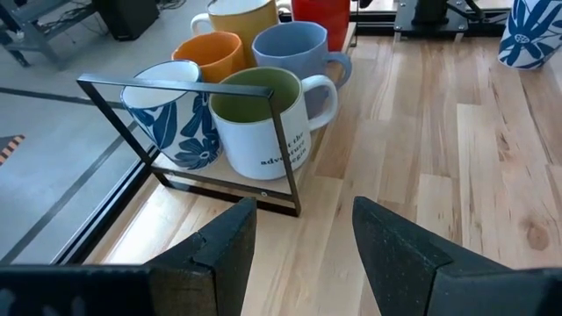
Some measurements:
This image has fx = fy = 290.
In the photo, the orange mug at (213, 49) is found to the left of the gripper.
In the photo, the rack at (219, 176) is found to the left of the gripper.
In the photo, the blue-patterned white mug at (170, 113) is found to the left of the gripper.
The up/down move of the end effector in its own frame that lines it up with the blue-patterned white mug at (170, 113) is 0.2 inches up.
From the lens, the blue-patterned white mug at (170, 113) is about 10.7 inches away.
The along-axis distance from the fingertips to the blue-grey mug at (290, 46) works out to 11.6 inches.
Along the gripper's pointing direction, the orange mug at (213, 49) lies ahead of the fingertips by 12.0 inches.
Lining the jaws up with the blue-grey mug at (290, 46) requires a translation of 0.1 inches left and 2.7 inches up.
